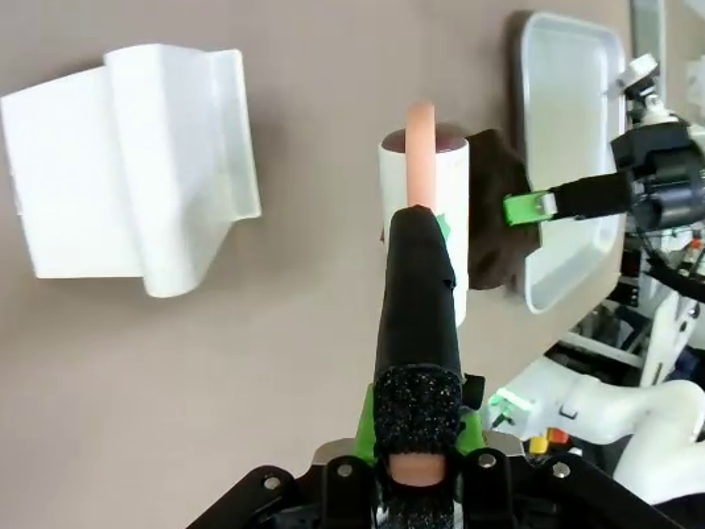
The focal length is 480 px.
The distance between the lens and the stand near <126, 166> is 0.184 m.
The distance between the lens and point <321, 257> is 0.366 m.
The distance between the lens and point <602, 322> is 2.528 m.
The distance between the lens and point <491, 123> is 0.462 m.
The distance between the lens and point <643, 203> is 0.332 m.
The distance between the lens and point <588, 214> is 0.351 m.
